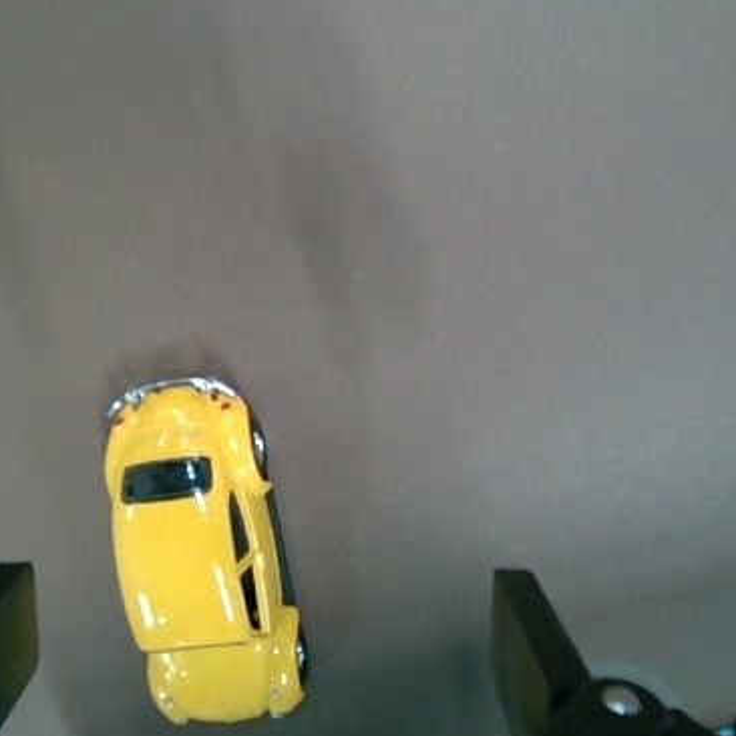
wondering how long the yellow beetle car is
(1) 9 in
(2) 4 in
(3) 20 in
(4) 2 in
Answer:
(2) 4 in
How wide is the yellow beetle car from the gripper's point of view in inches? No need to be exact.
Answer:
2 in
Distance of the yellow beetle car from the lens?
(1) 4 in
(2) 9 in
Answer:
(2) 9 in
